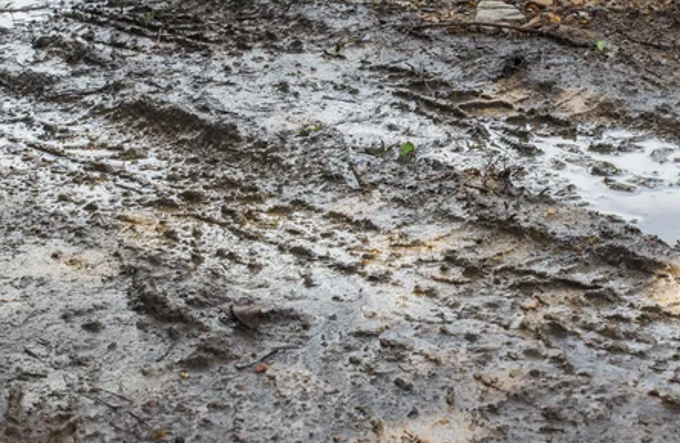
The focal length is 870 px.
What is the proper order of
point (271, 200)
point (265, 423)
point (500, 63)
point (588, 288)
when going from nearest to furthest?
point (265, 423), point (588, 288), point (271, 200), point (500, 63)

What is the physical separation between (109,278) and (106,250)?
184mm

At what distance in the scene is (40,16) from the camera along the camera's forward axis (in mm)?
5268

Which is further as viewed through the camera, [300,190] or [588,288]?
[300,190]

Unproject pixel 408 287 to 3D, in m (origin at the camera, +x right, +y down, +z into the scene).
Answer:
(0.22, 0.21, 2.84)

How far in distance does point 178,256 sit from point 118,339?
18.3 inches

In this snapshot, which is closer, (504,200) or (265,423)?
(265,423)

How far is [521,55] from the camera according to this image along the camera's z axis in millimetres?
4259

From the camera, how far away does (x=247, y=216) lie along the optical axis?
10.7 feet

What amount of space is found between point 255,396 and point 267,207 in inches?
41.9

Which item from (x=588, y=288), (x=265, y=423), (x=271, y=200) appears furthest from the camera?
(x=271, y=200)

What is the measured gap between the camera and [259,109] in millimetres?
3989

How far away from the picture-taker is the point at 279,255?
3.04m

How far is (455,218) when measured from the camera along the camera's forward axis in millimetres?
3178

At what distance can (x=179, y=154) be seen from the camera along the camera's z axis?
147 inches

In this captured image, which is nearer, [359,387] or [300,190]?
[359,387]

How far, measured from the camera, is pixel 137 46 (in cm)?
475

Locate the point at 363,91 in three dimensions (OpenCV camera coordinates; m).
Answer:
(0.11, -0.62, 4.14)

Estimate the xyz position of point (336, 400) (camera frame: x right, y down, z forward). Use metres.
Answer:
(-0.01, 0.49, 2.38)

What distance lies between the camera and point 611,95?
12.8 ft

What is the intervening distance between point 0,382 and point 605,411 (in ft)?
5.44

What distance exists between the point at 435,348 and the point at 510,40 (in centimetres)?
240

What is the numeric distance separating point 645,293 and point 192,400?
4.70 feet
